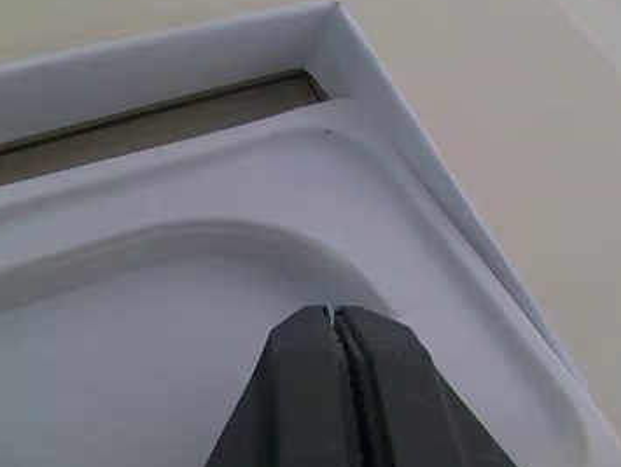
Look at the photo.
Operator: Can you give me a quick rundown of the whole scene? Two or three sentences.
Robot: A pale, moulded piece with a rounded recess sits inside a straight-walled white surround, with a brownish strip showing in a gap near the far corner. Around it is a plain cream-coloured surface. The dark gripper comes in from the bottom of the view and isn't holding anything visible.
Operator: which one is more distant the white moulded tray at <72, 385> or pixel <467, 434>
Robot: the white moulded tray at <72, 385>
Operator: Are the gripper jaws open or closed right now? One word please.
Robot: Closed
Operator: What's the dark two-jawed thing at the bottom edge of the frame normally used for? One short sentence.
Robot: It's a gripper, used for grasping and holding objects.
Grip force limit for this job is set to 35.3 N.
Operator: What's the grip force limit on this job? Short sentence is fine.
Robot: The grip force limit is 35.3 N.
